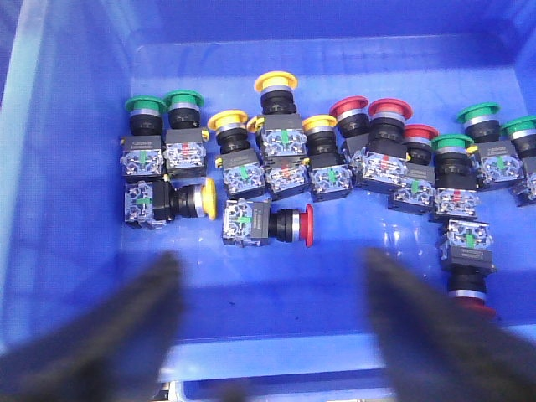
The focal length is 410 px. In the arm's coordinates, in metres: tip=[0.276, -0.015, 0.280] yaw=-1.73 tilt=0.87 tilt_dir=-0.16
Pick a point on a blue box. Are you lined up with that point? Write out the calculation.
Blue box: at (276, 316)
Spot straight below the gripper: (259, 346)
Offset right in the image ~ 0.018 m
Offset up in the image ~ 0.045 m
Image right, in the arm's axes = (cos(yaw), sin(yaw)) = (cos(-1.73), sin(-1.73)) = (-0.159, -0.987)
Image up, in the arm's axes = (-sin(yaw), cos(yaw)) = (0.987, -0.159)
Move = offset right * image right + offset up * image up = 0.018 * (-0.159, -0.987) + 0.045 * (0.987, -0.159) = (0.042, -0.025) m
Target = tip + move = (0.276, -0.015) + (0.042, -0.025) = (0.318, -0.040) m
Distance to move = sqrt(0.042**2 + (-0.025)**2) = 0.049 m
Lined up (within 0.02 m)? 0.049 >= 0.02, so no
